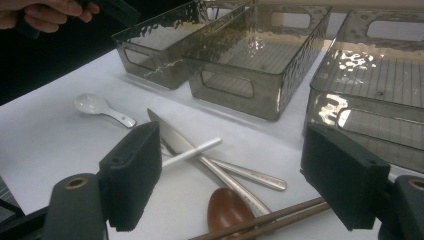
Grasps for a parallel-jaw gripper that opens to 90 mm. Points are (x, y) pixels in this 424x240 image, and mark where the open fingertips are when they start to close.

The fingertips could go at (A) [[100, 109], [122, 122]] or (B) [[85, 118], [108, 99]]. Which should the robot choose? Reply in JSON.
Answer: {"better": "B", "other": "too_narrow"}

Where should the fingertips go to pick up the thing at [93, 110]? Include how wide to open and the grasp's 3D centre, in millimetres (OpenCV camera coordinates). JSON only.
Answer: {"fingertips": [[83, 123], [111, 94]], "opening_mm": 78, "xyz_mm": [-195, -21, 373]}

